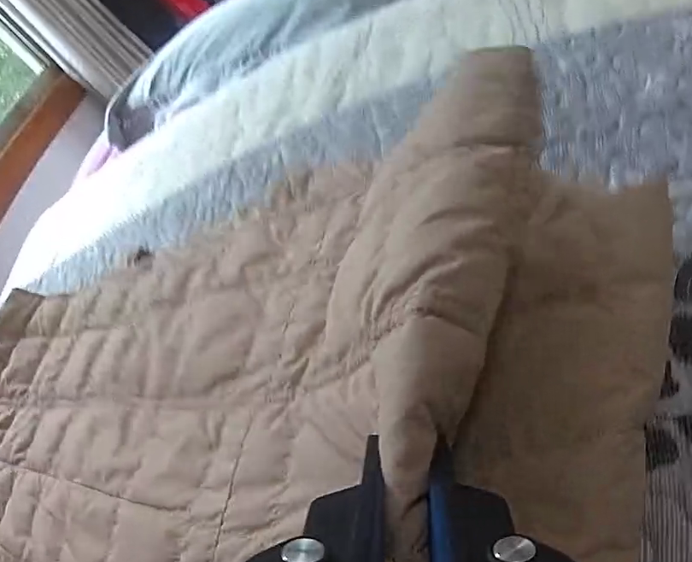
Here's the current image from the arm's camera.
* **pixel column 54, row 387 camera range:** 34.1 cm.
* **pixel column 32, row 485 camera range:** 26.9 cm.
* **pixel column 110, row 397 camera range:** 28.8 cm.
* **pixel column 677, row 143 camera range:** 20.8 cm.
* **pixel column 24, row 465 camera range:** 29.3 cm.
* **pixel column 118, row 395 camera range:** 28.4 cm.
